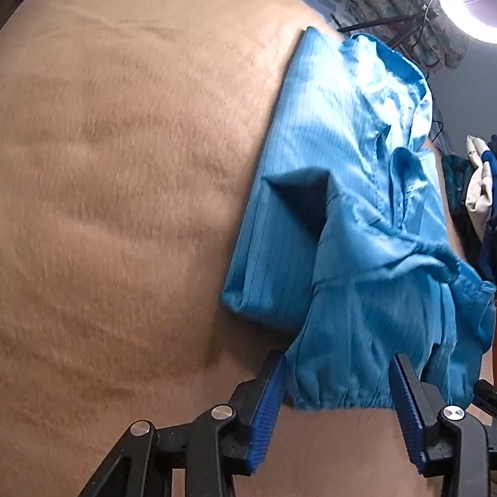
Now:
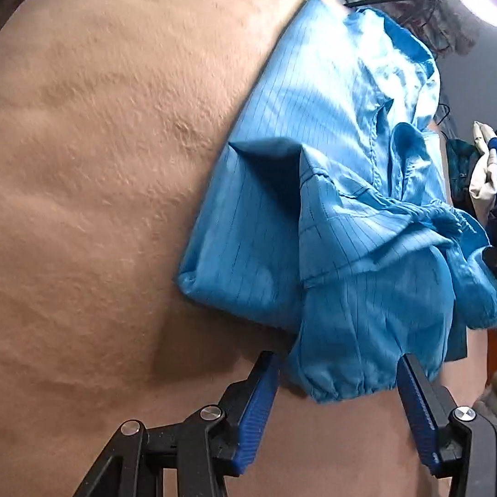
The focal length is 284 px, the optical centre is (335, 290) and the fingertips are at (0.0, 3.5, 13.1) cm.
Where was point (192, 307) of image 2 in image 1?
[238, 322]
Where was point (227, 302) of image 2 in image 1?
[267, 316]
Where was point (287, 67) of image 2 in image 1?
[297, 105]
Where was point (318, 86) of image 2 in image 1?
[325, 120]
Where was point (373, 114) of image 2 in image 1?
[373, 141]
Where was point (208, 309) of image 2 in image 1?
[253, 324]
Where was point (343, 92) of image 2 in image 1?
[346, 123]
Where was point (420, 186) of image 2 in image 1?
[419, 205]
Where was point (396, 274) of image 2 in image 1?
[399, 287]
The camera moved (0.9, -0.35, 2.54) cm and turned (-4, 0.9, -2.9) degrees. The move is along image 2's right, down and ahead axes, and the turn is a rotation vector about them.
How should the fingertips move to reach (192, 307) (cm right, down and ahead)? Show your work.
Match in image 1: (238, 322)
Lens distortion: too large to triangulate
Depth ≈ 11.5 cm
Right of the camera ≈ -6.4 cm
Down from the camera ≈ 0.7 cm
From the fingertips = (right, down, depth) − fingertips = (-6.4, 0.7, 11.5) − (0.0, 3.5, 13.1) = (-6.4, -2.8, -1.6) cm
Is that point where the fingertips would close? no
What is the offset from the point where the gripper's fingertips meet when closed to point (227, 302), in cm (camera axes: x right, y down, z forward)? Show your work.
Match in image 1: (267, 316)
Lens distortion: too large to triangulate
Depth ≈ 11.1 cm
Right of the camera ≈ -4.5 cm
Down from the camera ≈ 0.5 cm
From the fingertips = (right, down, depth) − fingertips = (-4.5, 0.5, 11.1) − (0.0, 3.5, 13.1) = (-4.5, -3.0, -2.0) cm
Is that point where the fingertips would close? no
